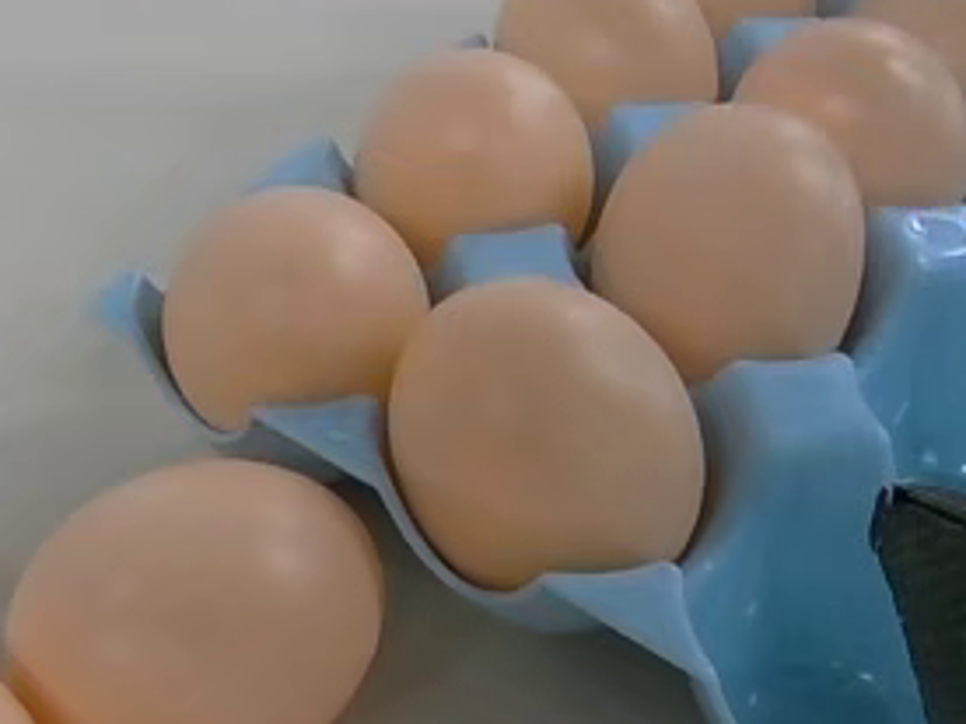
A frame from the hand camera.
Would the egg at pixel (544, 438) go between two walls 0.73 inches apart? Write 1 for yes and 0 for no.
0
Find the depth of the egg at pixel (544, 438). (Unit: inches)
Maybe 6.6 inches.
